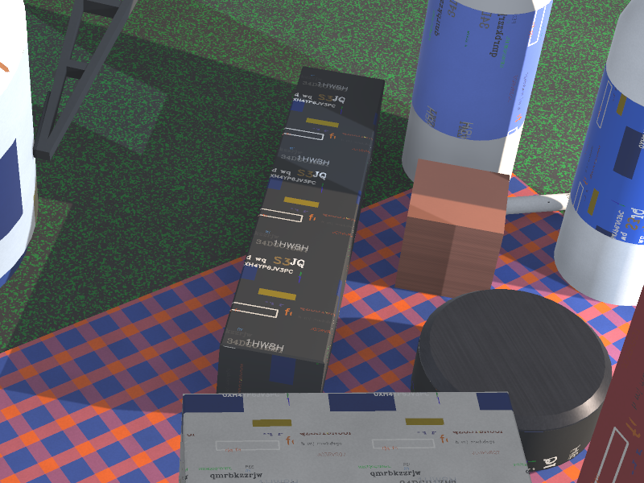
depth at the can at (522, 364) (millimetres): 605
the block at (452, 229) ↔ the box at (303, 239) distance (millimetres): 70
the can at (522, 364) → the point at (619, 245) length (millimetres): 98
the block at (452, 229) depth estimate (millimetres): 656
depth to the point at (522, 331) (millimetres): 620
the box at (303, 239) distance from lens (millimetres): 647
camera proximity the point at (410, 419) vs the point at (619, 245): point at (410, 419)
farther from viewpoint the point at (300, 10) vs the point at (436, 288): point at (300, 10)
